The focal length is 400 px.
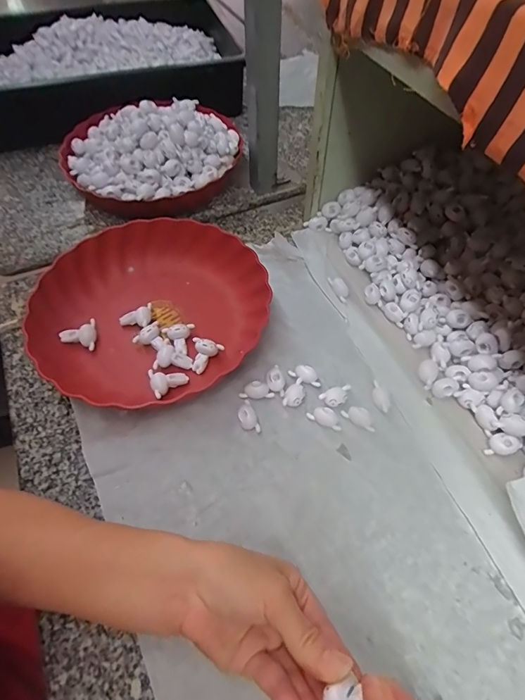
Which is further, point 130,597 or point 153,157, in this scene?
point 153,157

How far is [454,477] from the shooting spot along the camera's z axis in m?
0.36

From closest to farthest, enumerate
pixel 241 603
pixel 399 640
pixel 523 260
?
pixel 241 603 → pixel 399 640 → pixel 523 260

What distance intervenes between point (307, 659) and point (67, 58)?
931 millimetres

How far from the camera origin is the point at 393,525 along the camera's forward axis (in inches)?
13.29

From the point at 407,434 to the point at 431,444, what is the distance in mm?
22

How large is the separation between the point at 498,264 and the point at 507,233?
49mm

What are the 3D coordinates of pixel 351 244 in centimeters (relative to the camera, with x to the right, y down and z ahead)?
(10.8, -12.8, 48.6)

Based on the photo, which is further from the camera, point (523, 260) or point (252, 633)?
point (523, 260)

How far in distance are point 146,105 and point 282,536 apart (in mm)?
550

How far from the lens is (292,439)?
38.1 centimetres

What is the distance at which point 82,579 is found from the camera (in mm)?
248

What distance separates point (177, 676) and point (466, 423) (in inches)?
12.38

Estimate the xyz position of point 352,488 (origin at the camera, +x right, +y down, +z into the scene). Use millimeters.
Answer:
(80, 122, 354)

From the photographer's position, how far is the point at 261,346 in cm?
43.0

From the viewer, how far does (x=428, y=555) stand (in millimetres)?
325

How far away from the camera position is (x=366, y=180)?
1.654 feet

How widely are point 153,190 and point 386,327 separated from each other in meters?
0.34

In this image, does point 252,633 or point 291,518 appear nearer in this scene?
point 252,633

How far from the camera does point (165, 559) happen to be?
0.819ft

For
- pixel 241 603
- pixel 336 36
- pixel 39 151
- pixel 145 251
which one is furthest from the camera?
pixel 39 151

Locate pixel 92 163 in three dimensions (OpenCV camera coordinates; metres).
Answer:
(-0.237, -0.260, 0.559)

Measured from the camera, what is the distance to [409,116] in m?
0.46
